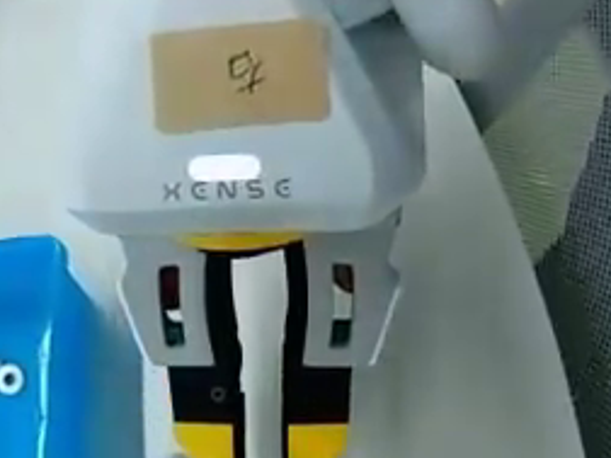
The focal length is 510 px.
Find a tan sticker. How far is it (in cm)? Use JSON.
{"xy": [246, 73], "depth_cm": 7.0}
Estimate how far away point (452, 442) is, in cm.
21.0
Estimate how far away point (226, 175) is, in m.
0.073
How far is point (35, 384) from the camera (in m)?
0.235
